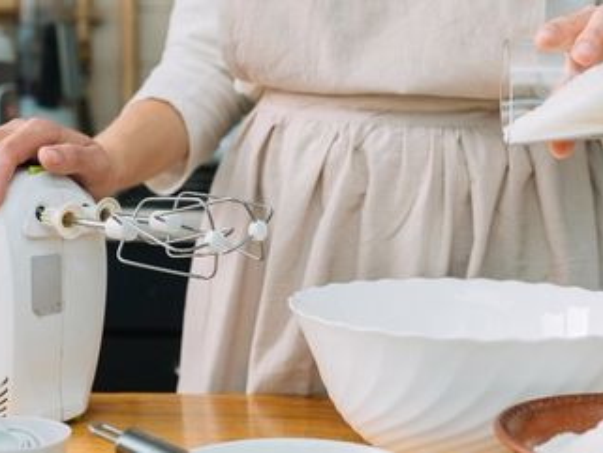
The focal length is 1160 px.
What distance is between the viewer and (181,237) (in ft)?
2.43

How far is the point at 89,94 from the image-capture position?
2.30 m

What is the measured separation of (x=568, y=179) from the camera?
3.42 feet

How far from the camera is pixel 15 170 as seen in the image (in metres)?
0.80

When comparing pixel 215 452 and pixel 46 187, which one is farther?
pixel 46 187

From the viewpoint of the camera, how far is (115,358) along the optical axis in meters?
1.83

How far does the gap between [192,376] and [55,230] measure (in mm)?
390

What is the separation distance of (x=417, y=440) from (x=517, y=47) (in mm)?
291

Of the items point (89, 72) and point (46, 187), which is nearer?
point (46, 187)

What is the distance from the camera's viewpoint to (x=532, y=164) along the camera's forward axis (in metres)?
1.03

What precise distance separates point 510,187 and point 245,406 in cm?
32

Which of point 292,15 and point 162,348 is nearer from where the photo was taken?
point 292,15

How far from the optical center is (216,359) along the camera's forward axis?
1.10m

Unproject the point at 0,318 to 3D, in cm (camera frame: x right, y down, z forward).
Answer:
(-19, 6, 76)

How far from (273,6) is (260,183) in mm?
163

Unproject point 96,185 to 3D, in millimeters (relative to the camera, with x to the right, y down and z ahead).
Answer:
(-157, -32, 904)

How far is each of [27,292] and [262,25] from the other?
0.38m

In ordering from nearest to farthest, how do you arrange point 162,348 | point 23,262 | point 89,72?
point 23,262 < point 162,348 < point 89,72

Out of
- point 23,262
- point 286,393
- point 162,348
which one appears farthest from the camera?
point 162,348

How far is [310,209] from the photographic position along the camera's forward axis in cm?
105

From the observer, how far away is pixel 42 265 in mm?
772

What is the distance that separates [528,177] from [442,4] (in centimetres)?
17

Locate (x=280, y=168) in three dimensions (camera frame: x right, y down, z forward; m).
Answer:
(-0.02, -0.05, 1.07)
